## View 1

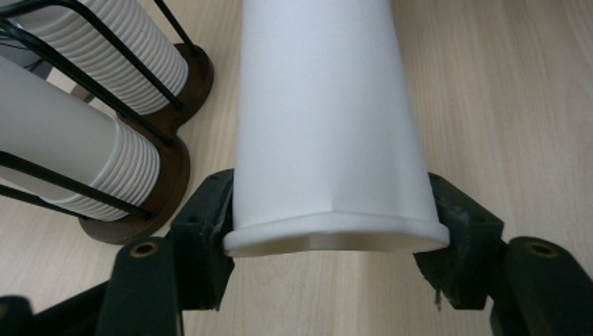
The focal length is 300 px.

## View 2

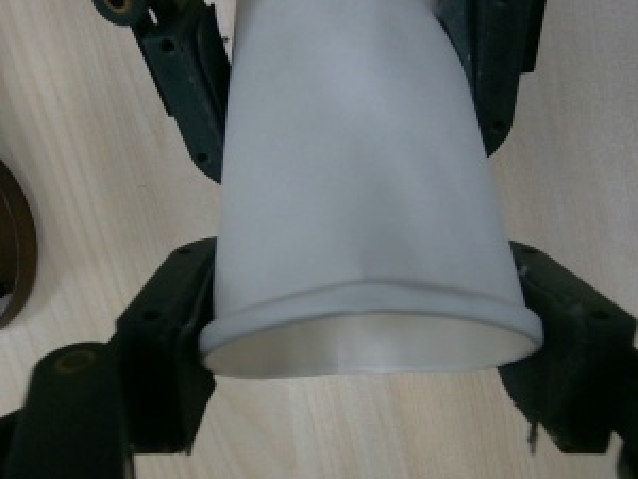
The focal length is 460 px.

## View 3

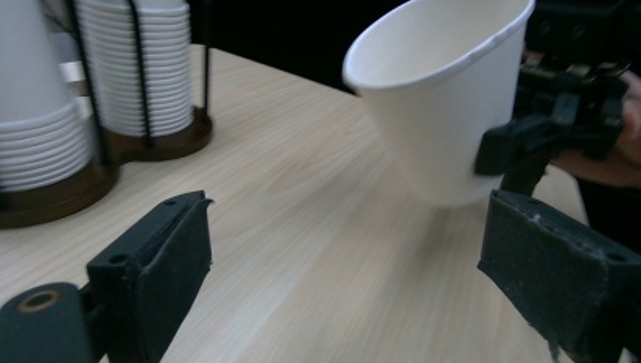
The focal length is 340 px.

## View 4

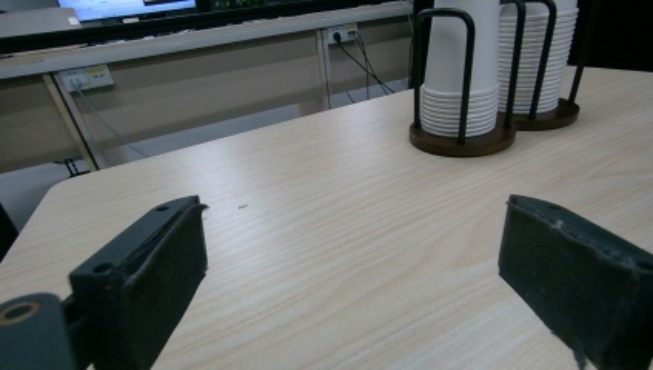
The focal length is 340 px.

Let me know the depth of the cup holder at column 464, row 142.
318mm
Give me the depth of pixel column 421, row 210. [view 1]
63mm
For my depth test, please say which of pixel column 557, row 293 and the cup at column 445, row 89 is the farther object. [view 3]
the cup at column 445, row 89
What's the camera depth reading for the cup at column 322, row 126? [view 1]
62mm
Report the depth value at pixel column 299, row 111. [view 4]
2045mm
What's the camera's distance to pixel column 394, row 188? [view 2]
62mm
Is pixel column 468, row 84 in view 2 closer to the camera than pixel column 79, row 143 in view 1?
yep
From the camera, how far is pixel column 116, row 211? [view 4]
298mm
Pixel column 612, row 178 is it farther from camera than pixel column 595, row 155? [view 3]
yep
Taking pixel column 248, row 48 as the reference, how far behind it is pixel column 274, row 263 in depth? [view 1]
124mm
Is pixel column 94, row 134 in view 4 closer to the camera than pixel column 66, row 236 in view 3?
nope
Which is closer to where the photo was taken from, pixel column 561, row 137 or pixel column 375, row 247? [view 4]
pixel column 375, row 247
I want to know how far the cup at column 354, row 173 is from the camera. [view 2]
63mm
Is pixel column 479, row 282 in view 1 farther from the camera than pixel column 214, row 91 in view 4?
nope
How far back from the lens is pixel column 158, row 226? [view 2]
205mm
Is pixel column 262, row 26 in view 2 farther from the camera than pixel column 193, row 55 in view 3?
nope
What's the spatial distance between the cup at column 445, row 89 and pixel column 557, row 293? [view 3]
87mm
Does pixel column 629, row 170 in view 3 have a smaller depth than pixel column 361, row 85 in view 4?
yep
